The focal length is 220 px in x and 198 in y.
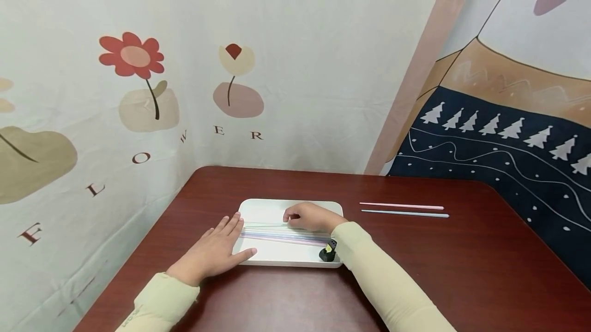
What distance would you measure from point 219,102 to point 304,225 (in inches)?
17.26

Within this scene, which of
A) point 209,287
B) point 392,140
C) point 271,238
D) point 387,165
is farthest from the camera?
point 387,165

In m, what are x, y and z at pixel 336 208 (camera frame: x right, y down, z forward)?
(0.085, 0.123, 0.568)

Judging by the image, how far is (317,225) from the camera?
49.1cm

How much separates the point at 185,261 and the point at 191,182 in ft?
1.181

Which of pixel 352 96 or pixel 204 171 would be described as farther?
pixel 204 171

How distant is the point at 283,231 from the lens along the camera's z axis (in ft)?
1.790

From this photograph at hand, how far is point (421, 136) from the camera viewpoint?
655 millimetres

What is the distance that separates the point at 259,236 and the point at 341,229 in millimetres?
206

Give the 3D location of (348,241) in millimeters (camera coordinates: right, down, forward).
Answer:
(90, 167, 433)

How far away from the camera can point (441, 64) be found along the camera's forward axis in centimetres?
51.9

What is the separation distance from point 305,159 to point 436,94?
16.23 inches

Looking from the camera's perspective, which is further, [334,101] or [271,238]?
[334,101]

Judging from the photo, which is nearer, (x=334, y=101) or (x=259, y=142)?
(x=334, y=101)

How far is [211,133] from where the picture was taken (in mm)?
688

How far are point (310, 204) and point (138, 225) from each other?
468 millimetres

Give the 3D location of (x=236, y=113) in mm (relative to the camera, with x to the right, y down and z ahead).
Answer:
(-194, -166, 625)

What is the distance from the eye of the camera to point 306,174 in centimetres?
75.3

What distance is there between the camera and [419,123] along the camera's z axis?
2.061 ft

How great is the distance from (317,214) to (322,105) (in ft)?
1.053

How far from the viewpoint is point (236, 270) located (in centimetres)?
46.7

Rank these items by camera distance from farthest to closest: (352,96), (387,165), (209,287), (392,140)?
(387,165), (392,140), (352,96), (209,287)

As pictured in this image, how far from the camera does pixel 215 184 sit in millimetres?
682
